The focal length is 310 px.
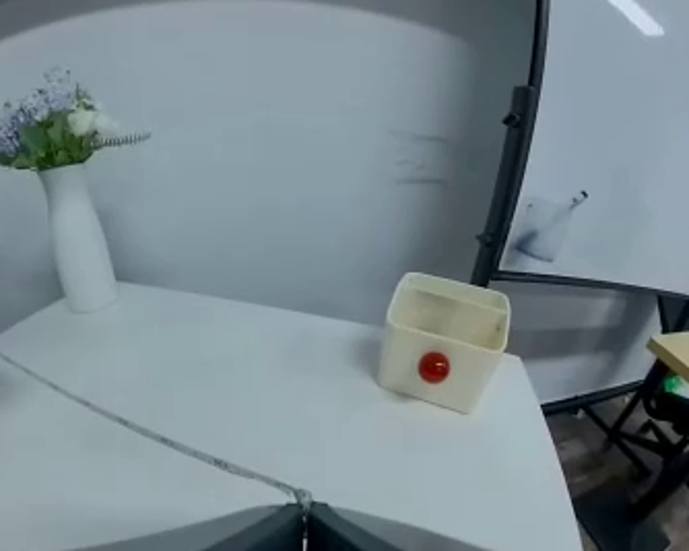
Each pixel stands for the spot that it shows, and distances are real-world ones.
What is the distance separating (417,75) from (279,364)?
2.362 ft

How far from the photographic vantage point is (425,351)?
0.29m

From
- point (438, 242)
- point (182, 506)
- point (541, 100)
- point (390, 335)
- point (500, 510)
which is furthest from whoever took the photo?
point (438, 242)

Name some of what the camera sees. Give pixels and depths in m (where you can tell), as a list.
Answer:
- whiteboard (624,102)
- cream box (442,343): 0.287 m
- tape (139,428): 0.235 m

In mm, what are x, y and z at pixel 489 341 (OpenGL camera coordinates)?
(157, -65, -316)

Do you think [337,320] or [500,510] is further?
[337,320]

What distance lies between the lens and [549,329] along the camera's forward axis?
1.12 m

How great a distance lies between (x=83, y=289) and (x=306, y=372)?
408 millimetres

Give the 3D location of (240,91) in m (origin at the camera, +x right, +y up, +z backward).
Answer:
(-0.208, 0.394, -0.619)

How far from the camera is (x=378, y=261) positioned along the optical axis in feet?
2.79

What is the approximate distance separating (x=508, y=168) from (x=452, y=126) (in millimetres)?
328

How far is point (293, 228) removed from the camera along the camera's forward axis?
757mm

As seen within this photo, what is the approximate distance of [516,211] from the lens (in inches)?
20.36

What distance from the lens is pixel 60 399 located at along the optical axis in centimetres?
24.8

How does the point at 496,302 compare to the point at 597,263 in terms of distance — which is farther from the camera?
the point at 597,263

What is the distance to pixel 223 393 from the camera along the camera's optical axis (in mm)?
298

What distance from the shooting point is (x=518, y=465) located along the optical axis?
241 millimetres

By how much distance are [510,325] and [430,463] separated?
37.83 inches
